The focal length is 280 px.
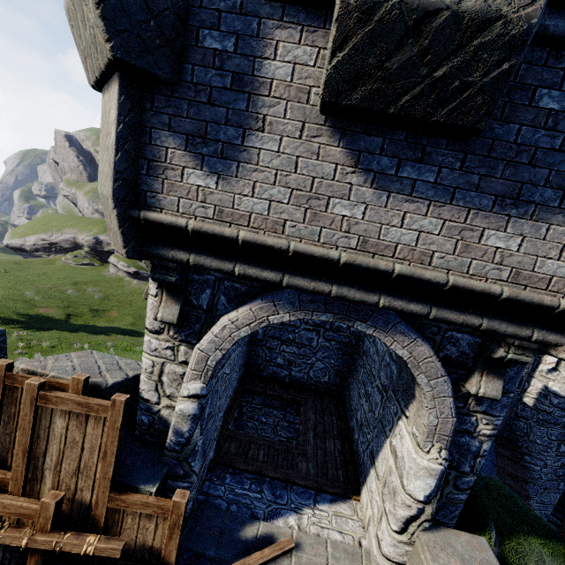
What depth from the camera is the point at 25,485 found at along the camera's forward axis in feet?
11.2

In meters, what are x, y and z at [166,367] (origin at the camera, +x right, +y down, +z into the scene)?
(-1.62, 1.19, 3.94)

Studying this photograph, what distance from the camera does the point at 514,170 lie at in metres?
2.55

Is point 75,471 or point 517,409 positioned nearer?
point 75,471

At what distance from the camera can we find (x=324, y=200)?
9.09ft

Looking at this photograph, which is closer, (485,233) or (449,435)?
(485,233)

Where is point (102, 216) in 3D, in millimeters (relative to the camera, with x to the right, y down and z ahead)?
(-44198, -16180, 69500)

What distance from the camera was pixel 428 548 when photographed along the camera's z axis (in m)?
3.54

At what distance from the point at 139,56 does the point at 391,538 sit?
246 inches

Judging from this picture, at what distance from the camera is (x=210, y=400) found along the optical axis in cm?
394

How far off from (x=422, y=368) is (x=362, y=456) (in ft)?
11.4

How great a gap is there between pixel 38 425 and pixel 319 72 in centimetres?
494

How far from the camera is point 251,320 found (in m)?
3.37

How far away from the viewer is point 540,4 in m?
1.87

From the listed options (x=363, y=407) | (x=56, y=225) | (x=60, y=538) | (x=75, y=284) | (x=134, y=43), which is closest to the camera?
(x=134, y=43)

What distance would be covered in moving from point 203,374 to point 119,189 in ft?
7.68

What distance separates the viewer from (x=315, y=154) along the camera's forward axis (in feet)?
8.82

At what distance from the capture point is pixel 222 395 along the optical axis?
15.5 feet

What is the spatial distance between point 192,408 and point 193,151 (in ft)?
10.1

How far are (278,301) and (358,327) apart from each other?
970 millimetres

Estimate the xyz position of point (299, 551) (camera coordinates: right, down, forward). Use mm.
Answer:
(252, 3929, 4129)

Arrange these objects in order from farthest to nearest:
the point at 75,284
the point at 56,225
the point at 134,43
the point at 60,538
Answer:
the point at 56,225 → the point at 75,284 → the point at 60,538 → the point at 134,43
